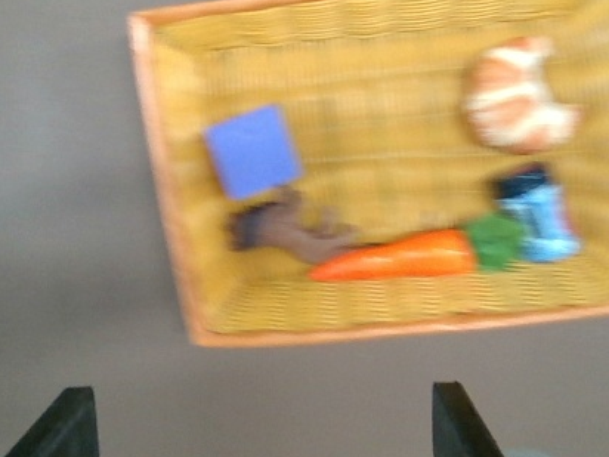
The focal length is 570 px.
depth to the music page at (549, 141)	Can't see any music page
the spot at pixel (210, 31) vs the spot at pixel (48, 190) farther	The spot at pixel (48, 190)
measured distance the tray at (383, 153) to the spot at pixel (133, 295)	270 millimeters
